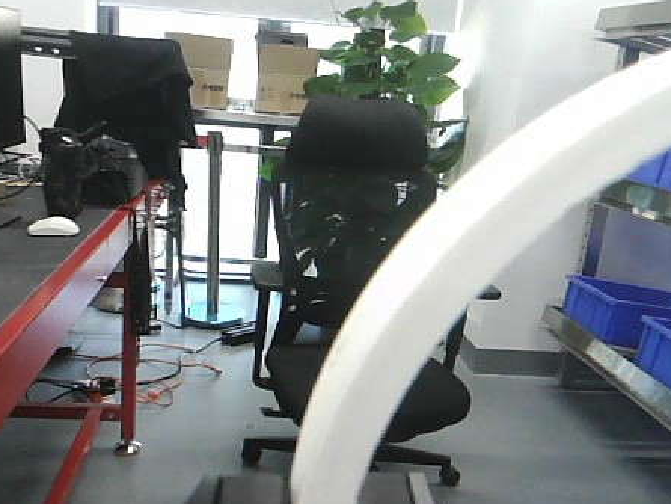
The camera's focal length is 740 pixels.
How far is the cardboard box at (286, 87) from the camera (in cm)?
293.8
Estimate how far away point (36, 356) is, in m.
1.138
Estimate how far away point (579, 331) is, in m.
2.533
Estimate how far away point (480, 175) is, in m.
0.083
